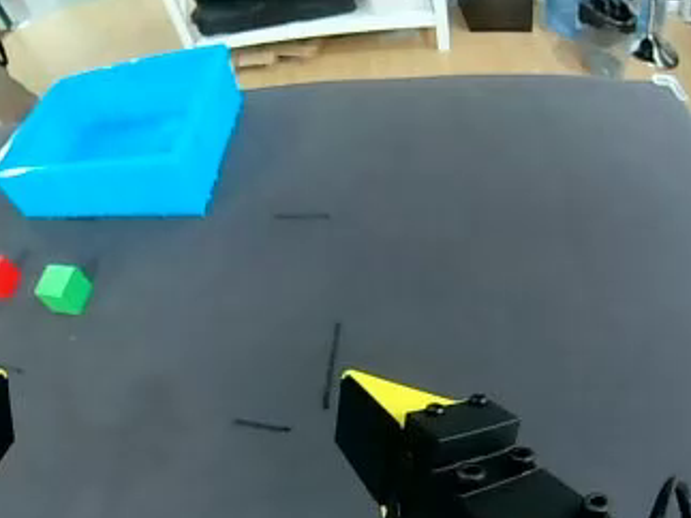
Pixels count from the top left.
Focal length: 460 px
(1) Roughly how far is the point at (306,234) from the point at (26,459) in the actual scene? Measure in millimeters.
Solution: 272 mm
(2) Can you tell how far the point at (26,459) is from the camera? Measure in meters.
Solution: 0.245 m
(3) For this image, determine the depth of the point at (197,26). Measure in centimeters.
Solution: 170.1 cm
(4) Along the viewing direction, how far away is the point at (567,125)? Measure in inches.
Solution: 14.9 in
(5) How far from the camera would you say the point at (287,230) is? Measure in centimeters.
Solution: 34.8 cm
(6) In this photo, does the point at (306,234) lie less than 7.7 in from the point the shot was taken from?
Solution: no
